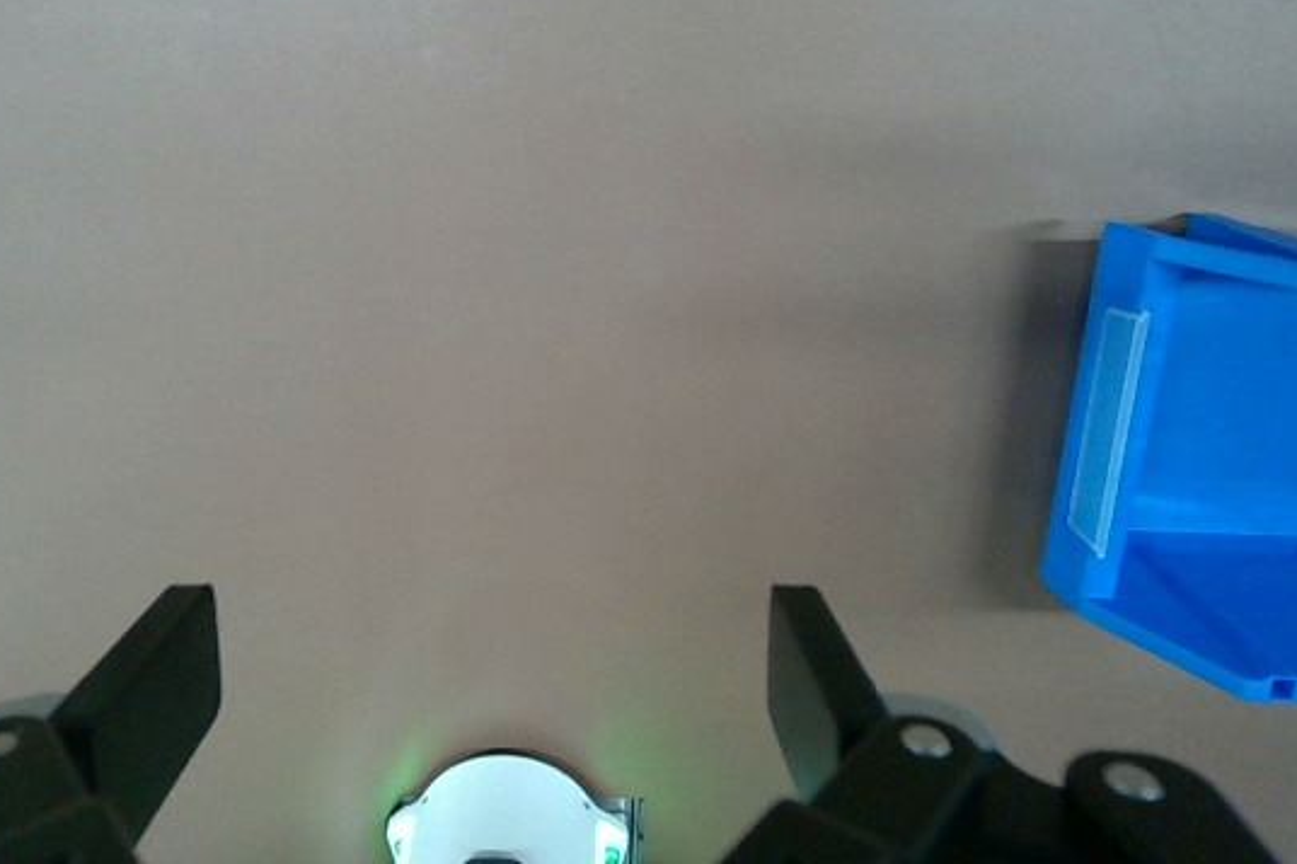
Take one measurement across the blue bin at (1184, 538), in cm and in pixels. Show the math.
True span ≈ 24.9 cm
Edge pixels: (1182, 235), (1182, 666)
Span in pixels = 666 - 235 = 431 px
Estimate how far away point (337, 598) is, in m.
0.692
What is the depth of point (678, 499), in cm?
65.4
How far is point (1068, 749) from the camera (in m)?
0.689
